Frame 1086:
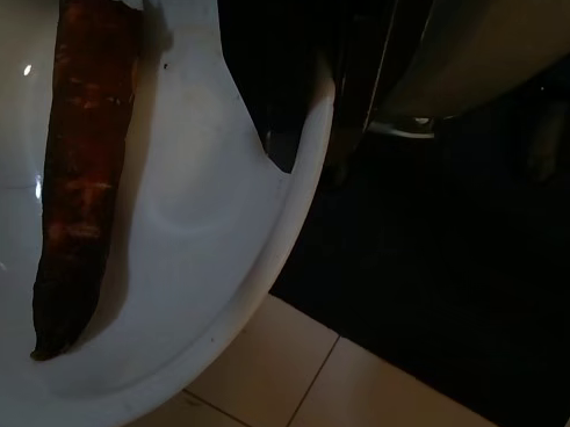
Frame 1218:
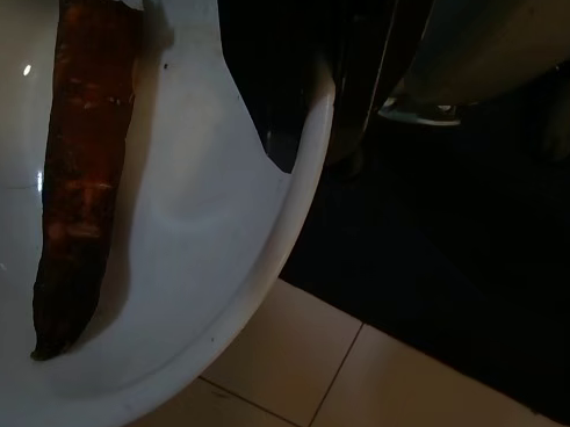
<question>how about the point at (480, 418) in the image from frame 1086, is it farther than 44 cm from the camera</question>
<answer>yes</answer>
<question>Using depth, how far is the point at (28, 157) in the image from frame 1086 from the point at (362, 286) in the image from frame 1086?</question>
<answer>Close to 55.9 cm.</answer>
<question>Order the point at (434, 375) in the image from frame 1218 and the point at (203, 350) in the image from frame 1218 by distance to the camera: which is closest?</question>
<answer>Pretty sure it's the point at (203, 350) in the image from frame 1218.</answer>
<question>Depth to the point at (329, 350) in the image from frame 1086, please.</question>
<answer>Roughly 67.2 cm.</answer>
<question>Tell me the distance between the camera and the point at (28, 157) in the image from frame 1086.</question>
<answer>I'd estimate 16.0 cm.</answer>
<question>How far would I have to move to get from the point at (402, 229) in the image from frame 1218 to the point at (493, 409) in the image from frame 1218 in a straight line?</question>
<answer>That's roughly 29.6 cm.</answer>
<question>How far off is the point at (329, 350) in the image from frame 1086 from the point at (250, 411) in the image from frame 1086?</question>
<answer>Best guess: 14.8 cm.</answer>
